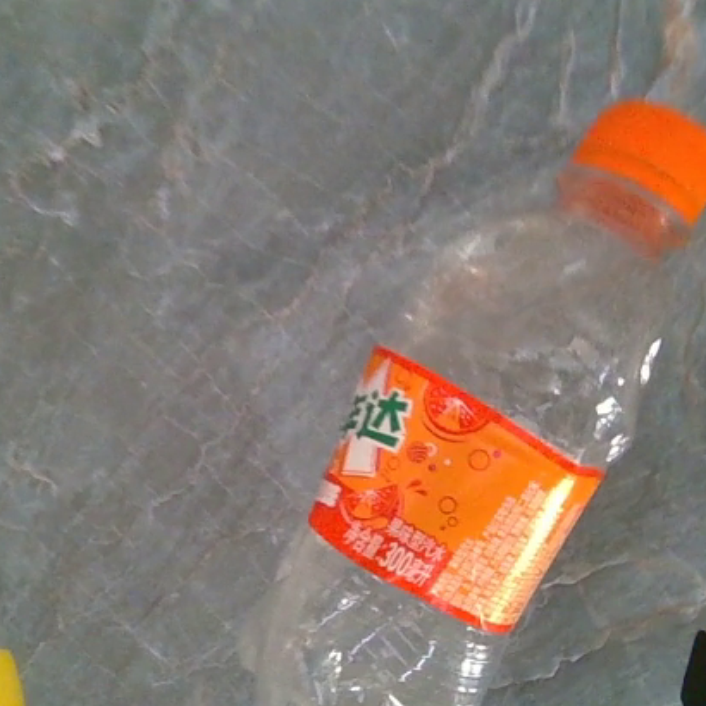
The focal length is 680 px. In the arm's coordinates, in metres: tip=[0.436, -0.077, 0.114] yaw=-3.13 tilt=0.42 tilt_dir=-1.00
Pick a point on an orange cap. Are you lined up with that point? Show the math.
Orange cap: at (650, 155)
Where the gripper would land: (400, 565)
Error right in the image ≈ 0.048 m
Error up in the image ≈ 0.081 m
Image right, in the arm's axes = (cos(yaw), sin(yaw)) = (cos(-3.13), sin(-3.13)) = (-1.000, -0.012)
Image up, in the arm's axes = (-sin(yaw), cos(yaw)) = (0.012, -1.000)
Move = error right · image right + error up · image up = 0.048 · (-1.000, -0.012) + 0.081 · (0.012, -1.000) = (-0.047, -0.082) m
Goal = tip + move = (0.436, -0.077) + (-0.047, -0.082) = (0.389, -0.159) m
Distance to move = √((-0.047)² + (-0.082)²) = 0.095 m
Lined up (within 0.02 m)? 0.095 ≥ 0.02, so no
